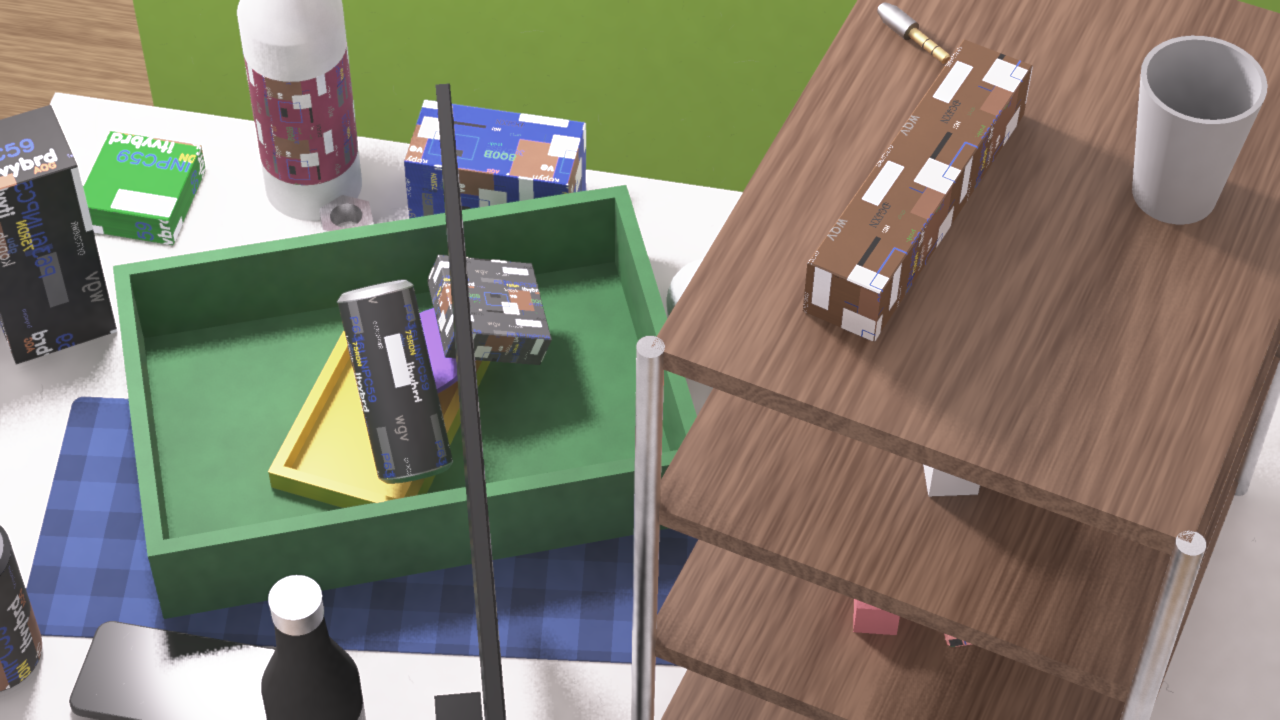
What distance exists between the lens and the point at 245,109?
2.268 metres

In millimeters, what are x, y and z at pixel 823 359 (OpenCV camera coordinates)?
(95, 0, 1277)

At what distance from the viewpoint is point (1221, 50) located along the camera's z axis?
51.38 inches

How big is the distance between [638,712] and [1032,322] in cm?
40.8

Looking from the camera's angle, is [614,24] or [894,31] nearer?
[894,31]

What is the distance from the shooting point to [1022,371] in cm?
127.3

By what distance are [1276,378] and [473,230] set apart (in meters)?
0.584

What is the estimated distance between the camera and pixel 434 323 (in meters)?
1.803

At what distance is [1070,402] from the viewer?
126.1 cm

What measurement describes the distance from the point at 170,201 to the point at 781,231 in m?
0.707

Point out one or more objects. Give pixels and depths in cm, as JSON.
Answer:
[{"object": "can", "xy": [395, 382], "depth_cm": 168.1}]

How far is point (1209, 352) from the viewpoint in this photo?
128.2 cm

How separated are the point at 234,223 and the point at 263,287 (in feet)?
0.371

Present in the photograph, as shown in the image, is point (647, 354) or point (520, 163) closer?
point (647, 354)

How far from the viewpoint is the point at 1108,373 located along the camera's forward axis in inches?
50.12

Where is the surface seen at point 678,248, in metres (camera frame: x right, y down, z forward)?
(0.030, -0.086, 1.903)

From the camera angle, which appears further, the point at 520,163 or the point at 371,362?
the point at 520,163

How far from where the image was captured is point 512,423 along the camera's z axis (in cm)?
178.8
